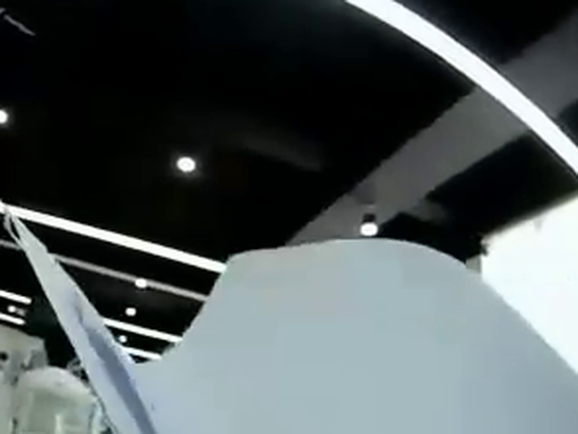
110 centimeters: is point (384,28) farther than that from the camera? yes
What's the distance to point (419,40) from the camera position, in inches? roughly 68.2 inches
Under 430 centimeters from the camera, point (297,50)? yes
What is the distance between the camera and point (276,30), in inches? roughly 91.1 inches
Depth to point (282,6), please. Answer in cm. roughly 216.1 centimeters
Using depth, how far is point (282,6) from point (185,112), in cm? roughly 116.8 centimeters
